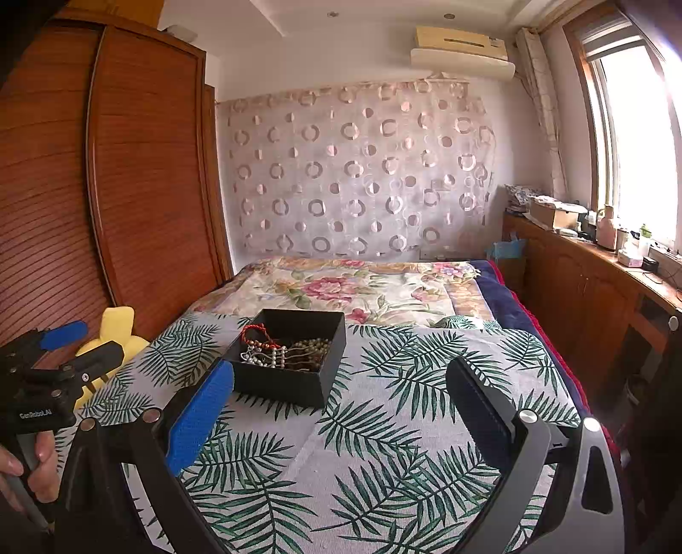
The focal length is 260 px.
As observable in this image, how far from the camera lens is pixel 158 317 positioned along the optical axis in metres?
0.945

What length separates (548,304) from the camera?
1.257 metres

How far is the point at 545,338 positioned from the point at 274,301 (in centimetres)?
111.8

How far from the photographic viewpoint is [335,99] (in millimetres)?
1721

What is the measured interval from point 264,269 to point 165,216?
63.3 cm

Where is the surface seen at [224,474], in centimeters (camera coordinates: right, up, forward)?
(-11.4, -18.4, 19.1)

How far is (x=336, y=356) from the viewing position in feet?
1.070

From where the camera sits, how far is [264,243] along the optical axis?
2310 mm

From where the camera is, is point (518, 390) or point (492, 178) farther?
point (492, 178)

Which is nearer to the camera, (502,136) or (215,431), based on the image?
(215,431)

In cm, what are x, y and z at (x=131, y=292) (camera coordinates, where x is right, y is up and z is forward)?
(-81.7, -1.8, 79.0)

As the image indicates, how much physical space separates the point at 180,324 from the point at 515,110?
2591 mm

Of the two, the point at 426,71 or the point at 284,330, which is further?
the point at 426,71

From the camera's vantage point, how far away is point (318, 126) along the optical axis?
183.3cm

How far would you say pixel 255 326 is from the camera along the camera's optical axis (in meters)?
0.357

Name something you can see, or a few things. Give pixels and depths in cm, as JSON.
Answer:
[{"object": "jewelry", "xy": [285, 351], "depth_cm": 33.6}]

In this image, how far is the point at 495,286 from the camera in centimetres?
112.0

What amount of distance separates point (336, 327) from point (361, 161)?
1.881 m
